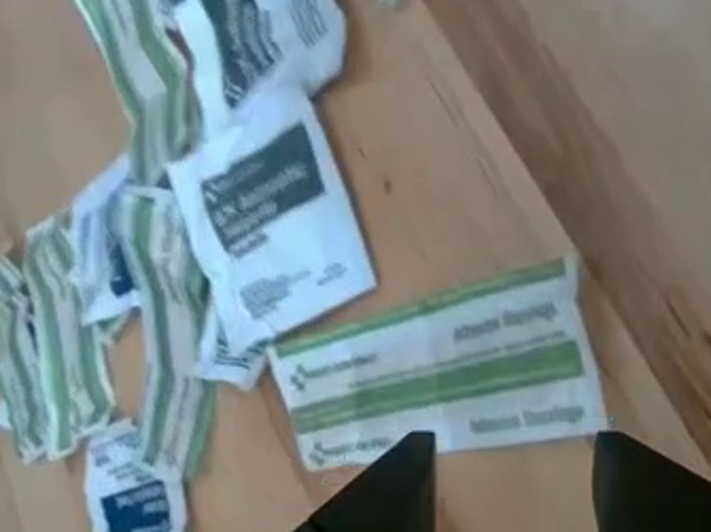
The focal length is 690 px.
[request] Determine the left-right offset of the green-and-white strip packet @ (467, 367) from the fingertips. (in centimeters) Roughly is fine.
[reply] 1 left
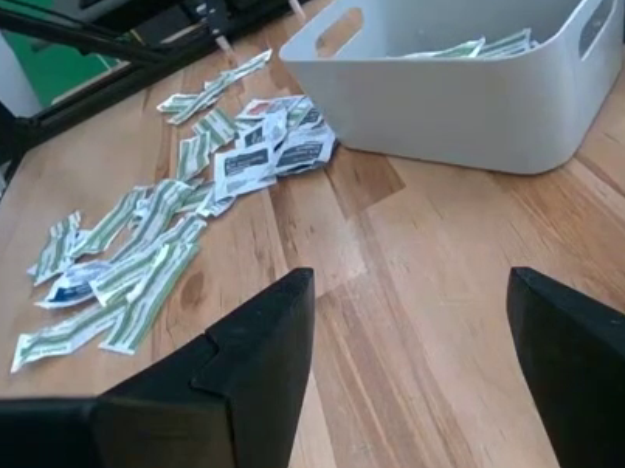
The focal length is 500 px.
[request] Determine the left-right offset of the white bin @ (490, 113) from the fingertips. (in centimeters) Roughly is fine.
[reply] 5 right
